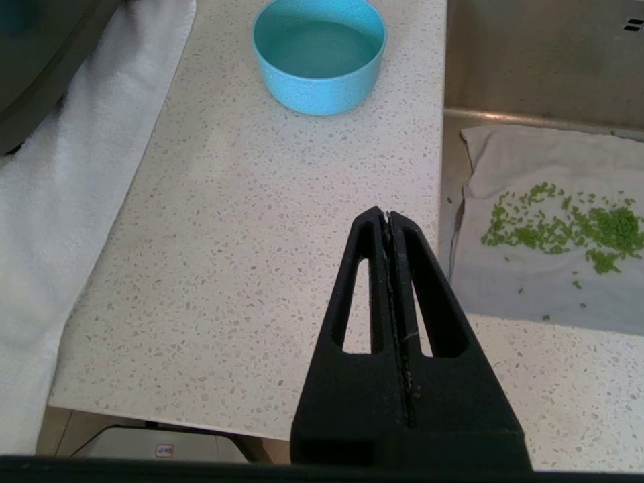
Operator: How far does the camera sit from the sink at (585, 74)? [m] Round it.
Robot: 0.56 meters.
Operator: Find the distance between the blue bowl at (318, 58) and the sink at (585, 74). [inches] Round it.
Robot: 16 inches.
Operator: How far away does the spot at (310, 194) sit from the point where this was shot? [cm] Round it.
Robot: 35 centimeters.
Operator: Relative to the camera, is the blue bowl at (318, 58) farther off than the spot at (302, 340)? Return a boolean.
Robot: True
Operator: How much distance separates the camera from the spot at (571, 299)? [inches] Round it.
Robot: 20 inches.
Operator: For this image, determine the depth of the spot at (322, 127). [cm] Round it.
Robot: 38 centimeters.
